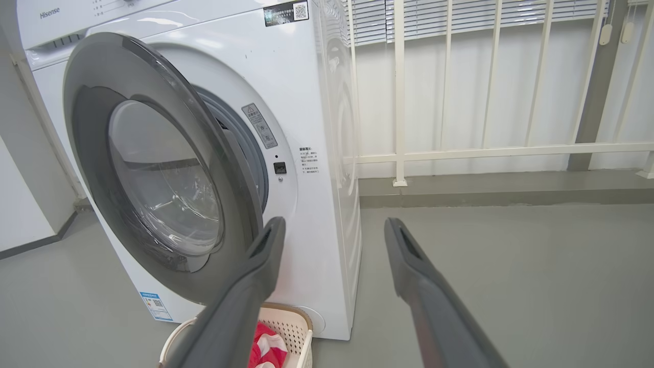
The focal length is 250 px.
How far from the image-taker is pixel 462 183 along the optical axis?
1.36 meters

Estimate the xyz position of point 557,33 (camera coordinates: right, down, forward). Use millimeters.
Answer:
(1066, -787, 1078)

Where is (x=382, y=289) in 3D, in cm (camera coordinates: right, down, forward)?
(19.0, 28.0, 82.9)

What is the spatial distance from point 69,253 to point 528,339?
2080 mm

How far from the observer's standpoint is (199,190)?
0.57 meters

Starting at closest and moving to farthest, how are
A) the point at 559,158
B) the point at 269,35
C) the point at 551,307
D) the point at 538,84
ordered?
the point at 269,35 → the point at 551,307 → the point at 538,84 → the point at 559,158

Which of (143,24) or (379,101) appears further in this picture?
(379,101)

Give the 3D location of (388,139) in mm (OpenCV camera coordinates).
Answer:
(356, -374, 1426)

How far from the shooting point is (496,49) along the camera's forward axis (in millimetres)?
1099

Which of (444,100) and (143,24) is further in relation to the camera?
(444,100)

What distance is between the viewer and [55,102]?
516 millimetres

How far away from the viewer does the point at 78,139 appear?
501mm

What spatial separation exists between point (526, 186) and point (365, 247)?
0.90 metres

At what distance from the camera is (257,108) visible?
0.45 meters

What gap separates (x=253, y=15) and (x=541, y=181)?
1.52 metres

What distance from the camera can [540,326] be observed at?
62.9 centimetres

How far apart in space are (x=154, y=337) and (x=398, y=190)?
1.21 metres

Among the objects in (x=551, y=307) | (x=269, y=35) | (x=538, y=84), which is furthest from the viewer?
(x=538, y=84)

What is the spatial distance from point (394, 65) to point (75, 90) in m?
1.26

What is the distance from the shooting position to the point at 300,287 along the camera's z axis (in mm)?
591

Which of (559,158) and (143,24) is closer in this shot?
(143,24)

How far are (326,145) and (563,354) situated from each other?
731mm

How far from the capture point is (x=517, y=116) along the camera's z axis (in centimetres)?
124.9
